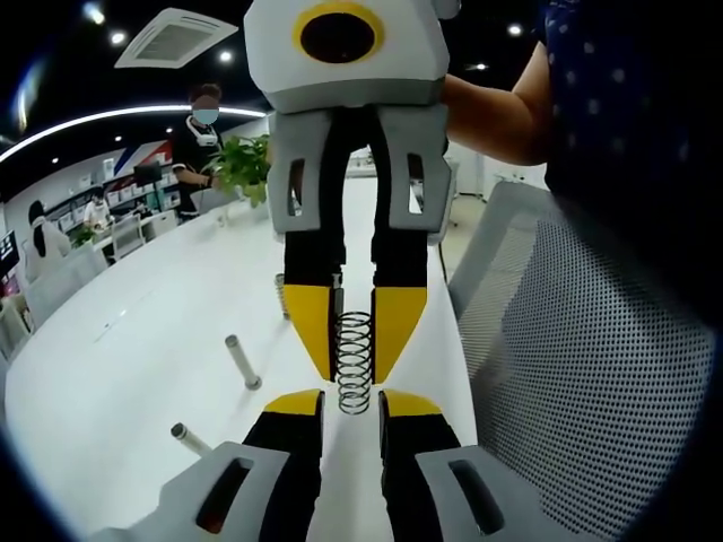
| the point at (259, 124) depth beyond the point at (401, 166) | 163.6 inches |
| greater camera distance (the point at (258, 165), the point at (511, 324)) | The point at (258, 165) |
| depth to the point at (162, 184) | 116.7 inches |
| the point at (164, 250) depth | 25.1 inches |
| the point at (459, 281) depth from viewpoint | 12.5 inches |
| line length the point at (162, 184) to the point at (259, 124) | 100.4 inches |
